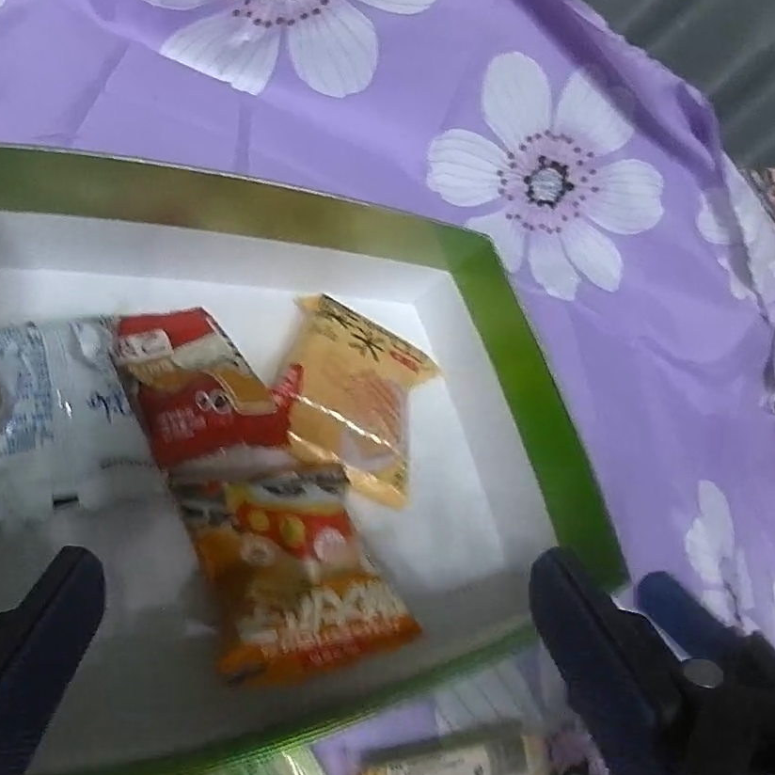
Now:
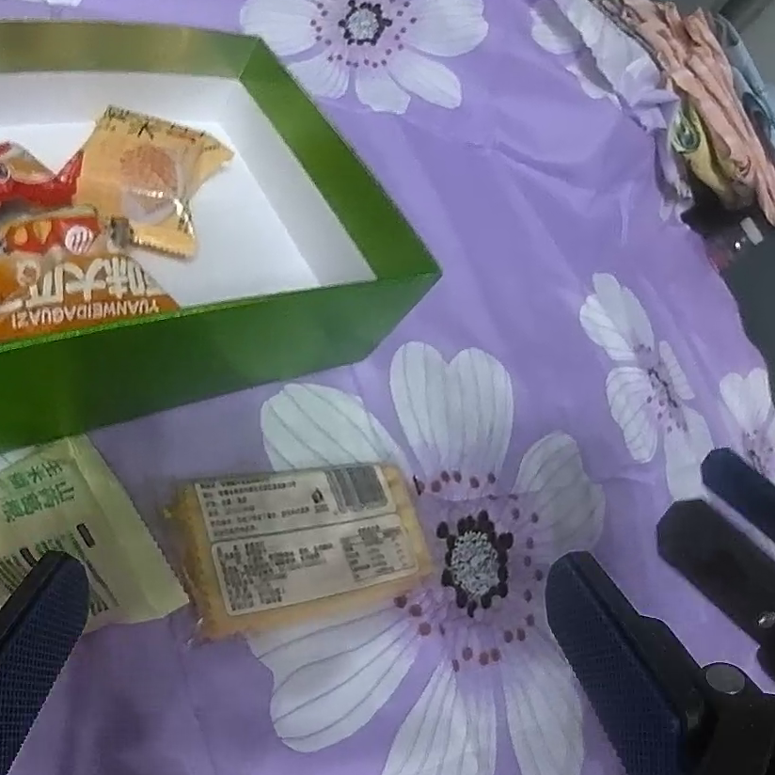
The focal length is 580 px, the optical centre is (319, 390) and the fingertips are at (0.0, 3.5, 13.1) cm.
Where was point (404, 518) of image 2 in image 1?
out of view
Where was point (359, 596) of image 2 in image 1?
out of view
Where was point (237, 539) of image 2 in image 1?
out of view
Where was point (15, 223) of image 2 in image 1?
[249, 494]
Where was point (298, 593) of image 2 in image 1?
out of view
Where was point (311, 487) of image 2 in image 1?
[475, 763]
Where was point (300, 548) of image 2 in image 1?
out of view
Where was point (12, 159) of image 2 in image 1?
[223, 365]
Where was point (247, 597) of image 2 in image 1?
out of view
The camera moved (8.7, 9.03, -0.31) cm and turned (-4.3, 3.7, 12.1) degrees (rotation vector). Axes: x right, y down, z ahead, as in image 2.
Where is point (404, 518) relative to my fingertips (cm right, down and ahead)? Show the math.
Same point in image 1: out of view, so can't triangulate
Depth ≈ 23.3 cm
Right of the camera ≈ 3.5 cm
Down from the camera ≈ 5.3 cm
Offset = (right, down, depth) − fingertips = (3.5, 5.3, 23.3) − (0.0, 3.5, 13.1) = (3.5, 1.8, 10.2) cm
Is that point where the fingertips would close? no
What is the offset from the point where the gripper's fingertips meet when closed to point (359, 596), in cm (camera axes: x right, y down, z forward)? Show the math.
Same point in image 1: out of view, so can't triangulate
Depth ≈ 21.1 cm
Right of the camera ≈ 1.5 cm
Down from the camera ≈ 7.9 cm
Offset = (right, down, depth) − fingertips = (1.5, 7.9, 21.1) − (0.0, 3.5, 13.1) = (1.5, 4.4, 8.0) cm
Is that point where the fingertips would close? no
